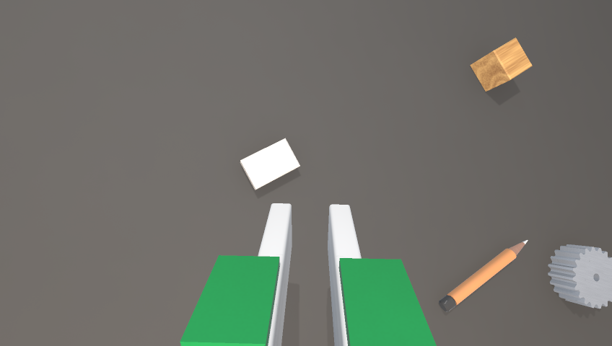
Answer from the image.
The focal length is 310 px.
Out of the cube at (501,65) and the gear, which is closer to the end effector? cube
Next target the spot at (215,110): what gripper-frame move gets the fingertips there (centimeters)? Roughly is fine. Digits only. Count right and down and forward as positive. (-7, -4, 9)
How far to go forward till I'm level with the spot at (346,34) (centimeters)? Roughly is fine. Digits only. 15
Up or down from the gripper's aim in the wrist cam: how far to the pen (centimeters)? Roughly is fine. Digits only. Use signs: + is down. 9
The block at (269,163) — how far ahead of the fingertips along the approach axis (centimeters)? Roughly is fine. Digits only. 7
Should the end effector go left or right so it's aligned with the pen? right
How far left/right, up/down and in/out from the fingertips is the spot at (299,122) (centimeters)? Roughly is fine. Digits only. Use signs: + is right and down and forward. (-1, -2, 10)
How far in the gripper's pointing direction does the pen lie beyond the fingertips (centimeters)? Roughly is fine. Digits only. 7
